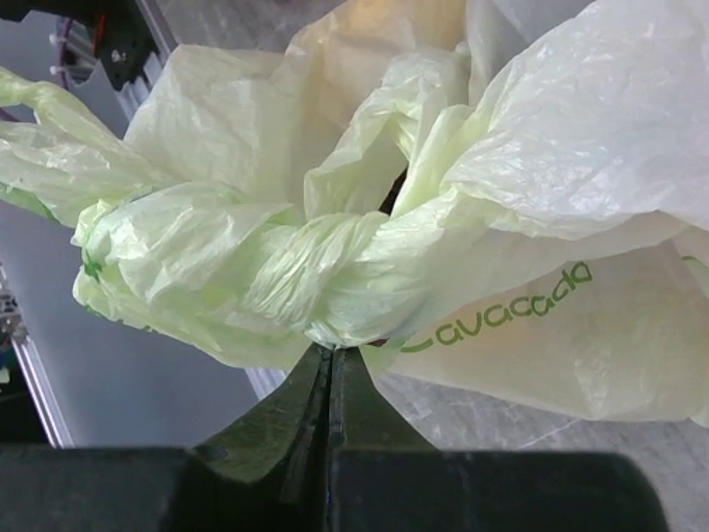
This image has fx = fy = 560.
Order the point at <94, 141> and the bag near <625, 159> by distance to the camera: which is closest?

the bag near <625, 159>

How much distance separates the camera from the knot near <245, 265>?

125 mm

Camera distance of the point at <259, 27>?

404 mm

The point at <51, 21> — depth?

603 mm

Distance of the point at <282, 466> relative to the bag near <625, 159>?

87 mm

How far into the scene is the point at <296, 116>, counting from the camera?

205 mm

